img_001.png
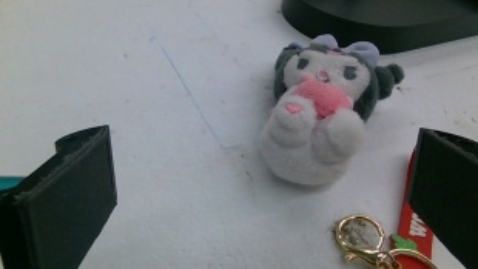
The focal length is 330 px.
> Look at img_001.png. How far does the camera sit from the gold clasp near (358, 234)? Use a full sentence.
Relative to the camera, the gold clasp near (358, 234) sits at a depth of 180mm.
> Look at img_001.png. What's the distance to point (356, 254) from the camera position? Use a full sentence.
The distance between the lens and point (356, 254) is 171mm.
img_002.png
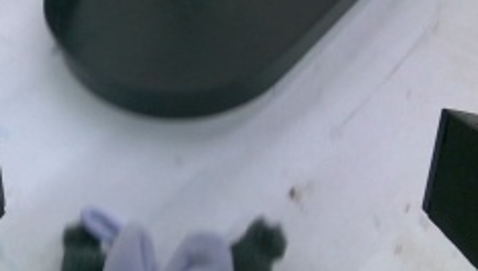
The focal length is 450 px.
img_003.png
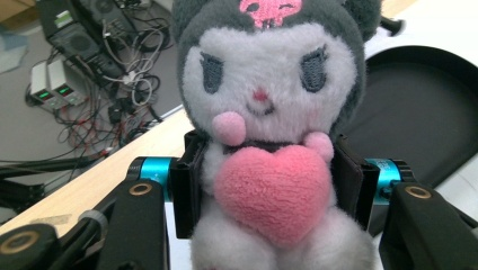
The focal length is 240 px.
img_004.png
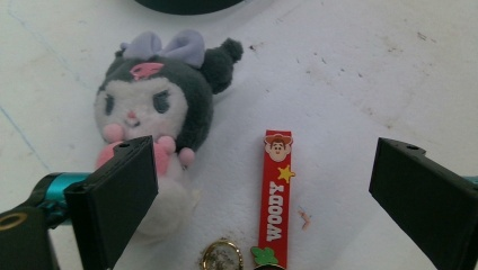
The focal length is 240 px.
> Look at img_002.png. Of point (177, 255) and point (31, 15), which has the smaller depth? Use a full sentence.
Between point (177, 255) and point (31, 15), the one closer to the camera is point (177, 255).
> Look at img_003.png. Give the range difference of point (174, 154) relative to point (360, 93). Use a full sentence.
Point (174, 154) is more remote from the camera than point (360, 93) by 281mm.
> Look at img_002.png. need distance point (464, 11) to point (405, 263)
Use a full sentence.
A straight line from point (464, 11) to point (405, 263) would be 162mm long.
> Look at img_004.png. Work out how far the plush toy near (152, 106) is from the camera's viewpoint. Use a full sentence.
The plush toy near (152, 106) lies at roughly 119mm from the camera.
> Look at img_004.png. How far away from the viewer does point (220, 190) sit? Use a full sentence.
The estimated depth of point (220, 190) from the camera is 150mm.
